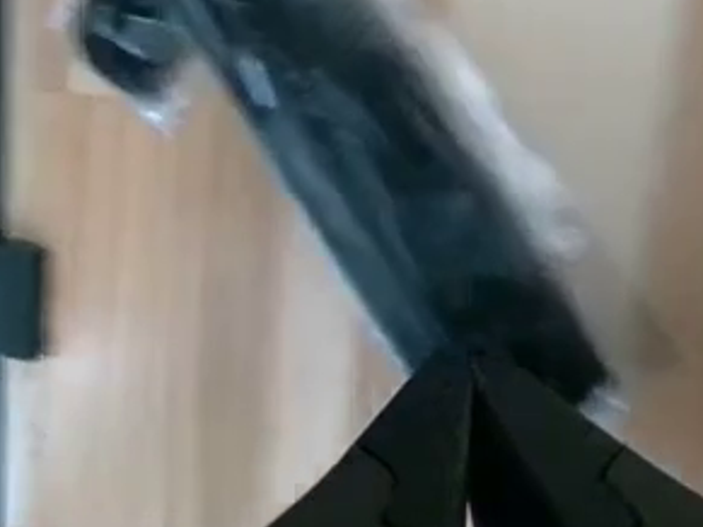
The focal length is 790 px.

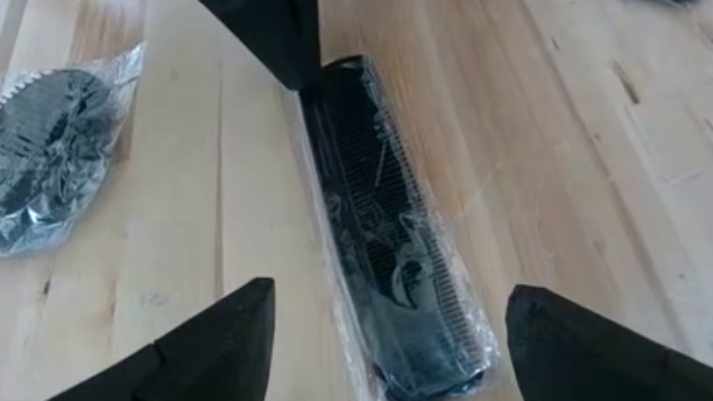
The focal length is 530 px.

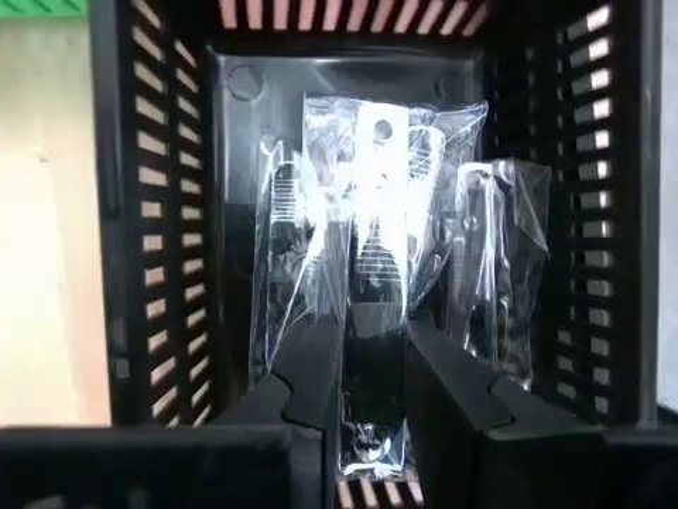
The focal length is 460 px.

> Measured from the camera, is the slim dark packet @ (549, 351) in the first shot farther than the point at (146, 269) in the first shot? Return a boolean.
false
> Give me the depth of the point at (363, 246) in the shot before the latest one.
about 16.3 cm
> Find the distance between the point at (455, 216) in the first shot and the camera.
about 11.3 cm
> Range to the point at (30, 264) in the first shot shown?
about 17.1 cm
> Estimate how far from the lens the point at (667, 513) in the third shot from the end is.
about 6.1 cm
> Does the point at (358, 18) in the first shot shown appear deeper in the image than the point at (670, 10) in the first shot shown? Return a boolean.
true
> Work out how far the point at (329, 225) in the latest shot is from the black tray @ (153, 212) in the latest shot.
about 3.8 cm
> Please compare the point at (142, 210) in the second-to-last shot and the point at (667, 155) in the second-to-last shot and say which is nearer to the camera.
the point at (667, 155) in the second-to-last shot
